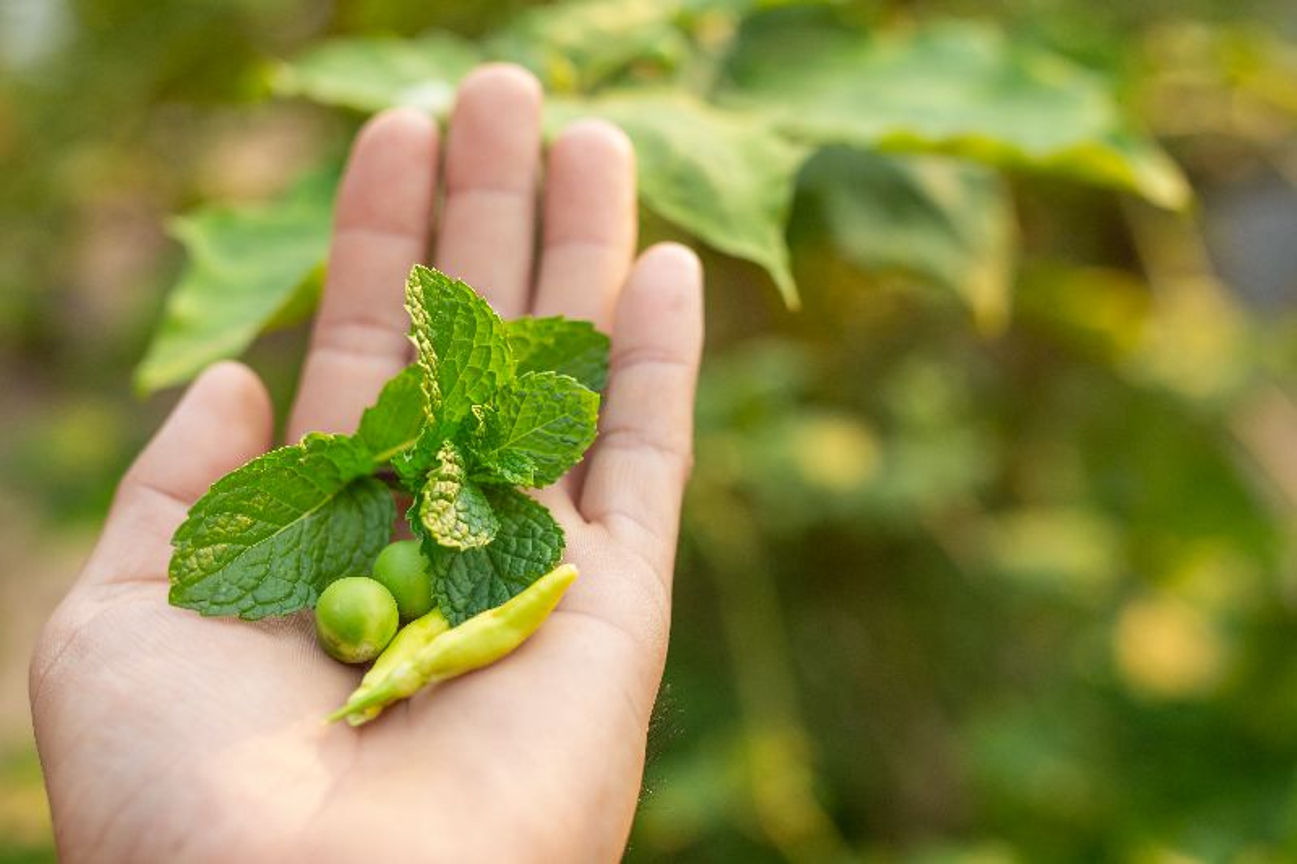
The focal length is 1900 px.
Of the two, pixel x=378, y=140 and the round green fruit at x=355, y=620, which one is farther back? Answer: I'd go with pixel x=378, y=140.
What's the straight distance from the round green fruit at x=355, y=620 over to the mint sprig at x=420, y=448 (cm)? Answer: Roughly 2.9 centimeters in a straight line.
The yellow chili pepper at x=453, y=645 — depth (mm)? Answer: Somewhere near 261 millimeters.
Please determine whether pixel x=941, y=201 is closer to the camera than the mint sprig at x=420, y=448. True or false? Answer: False
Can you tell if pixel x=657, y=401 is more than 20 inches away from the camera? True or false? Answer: False
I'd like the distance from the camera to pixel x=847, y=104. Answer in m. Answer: 0.311 meters from the camera.
